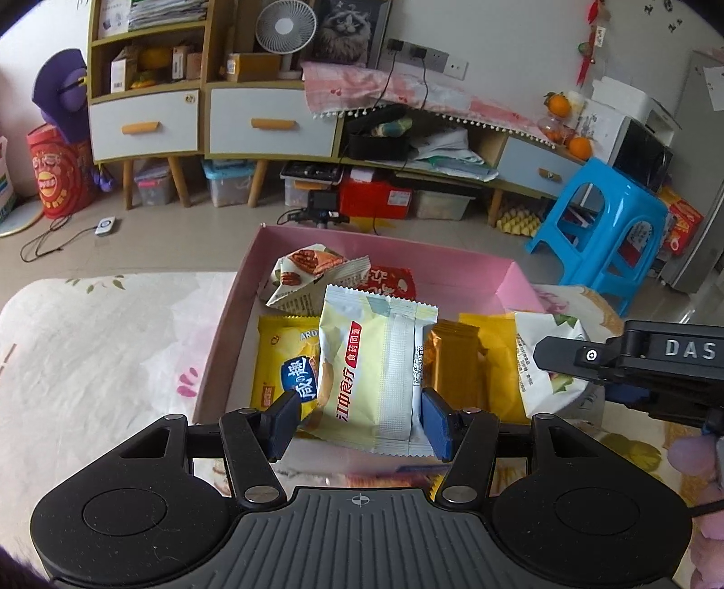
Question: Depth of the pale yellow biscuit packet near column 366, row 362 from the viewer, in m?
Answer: 0.151 m

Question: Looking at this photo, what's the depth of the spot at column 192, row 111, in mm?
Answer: 712 mm

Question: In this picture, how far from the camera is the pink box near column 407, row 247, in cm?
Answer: 30.2 cm

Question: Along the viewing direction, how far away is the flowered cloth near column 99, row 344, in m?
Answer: 0.208 m

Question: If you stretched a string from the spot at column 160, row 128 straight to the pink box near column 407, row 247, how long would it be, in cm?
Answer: 86.5 cm

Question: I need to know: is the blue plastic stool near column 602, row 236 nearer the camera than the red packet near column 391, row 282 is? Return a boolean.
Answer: false

